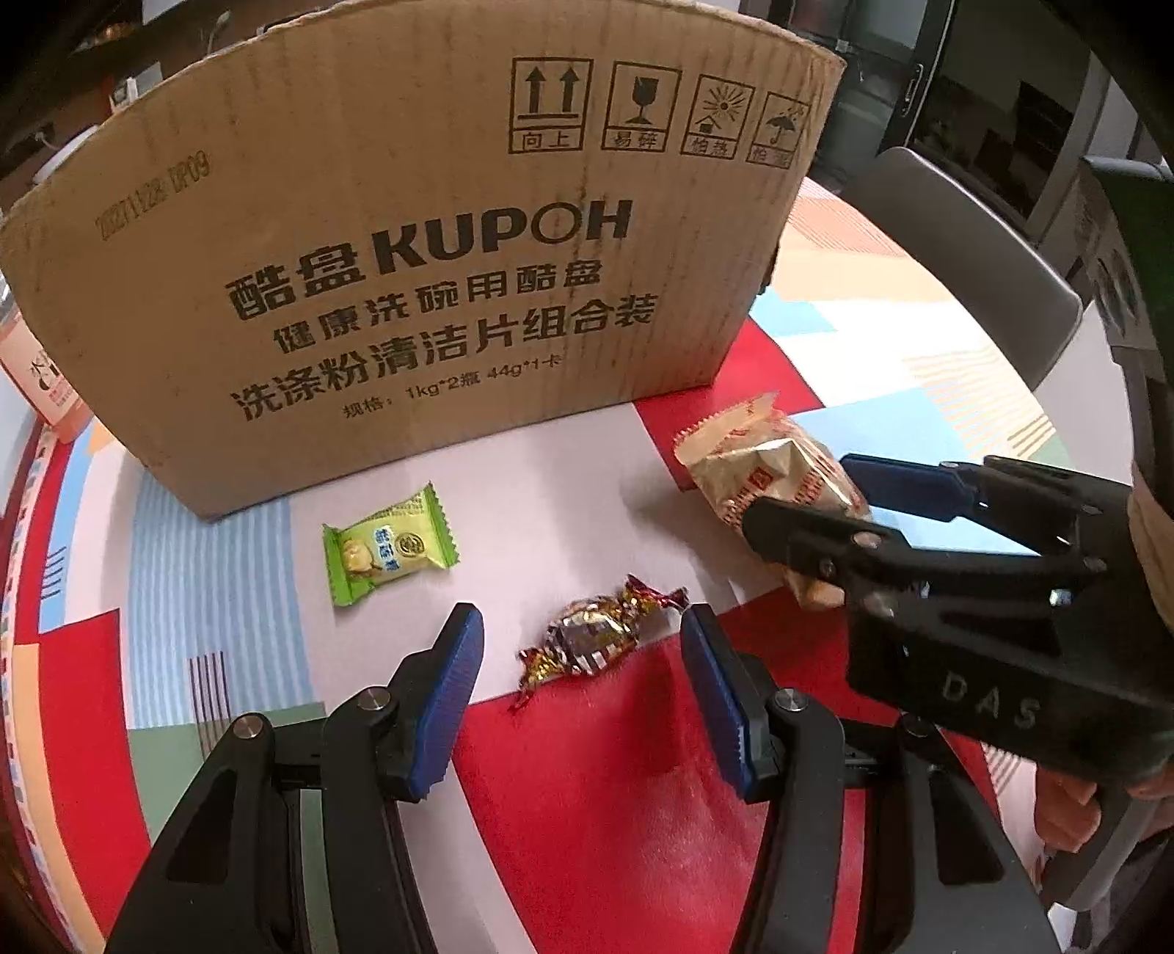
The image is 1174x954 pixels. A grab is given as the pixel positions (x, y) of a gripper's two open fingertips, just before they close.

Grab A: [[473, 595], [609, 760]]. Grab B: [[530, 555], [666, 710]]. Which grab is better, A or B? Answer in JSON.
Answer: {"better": "B", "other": "slips"}

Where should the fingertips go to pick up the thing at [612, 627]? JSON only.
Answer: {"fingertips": [[561, 572], [635, 691]]}

